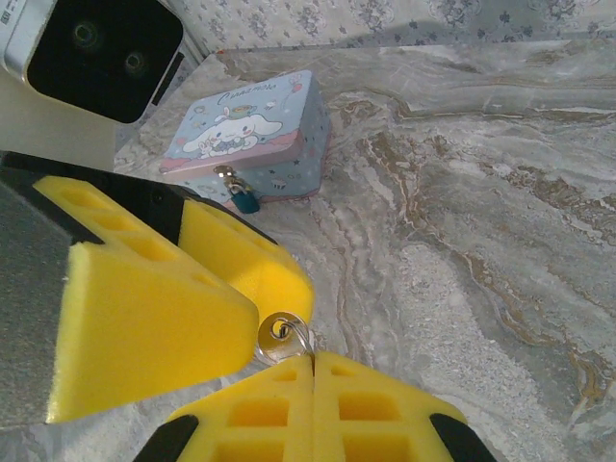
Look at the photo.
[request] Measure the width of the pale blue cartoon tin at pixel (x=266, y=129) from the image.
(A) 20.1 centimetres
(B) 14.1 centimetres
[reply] A
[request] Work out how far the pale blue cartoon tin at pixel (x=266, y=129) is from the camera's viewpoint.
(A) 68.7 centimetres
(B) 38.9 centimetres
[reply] B
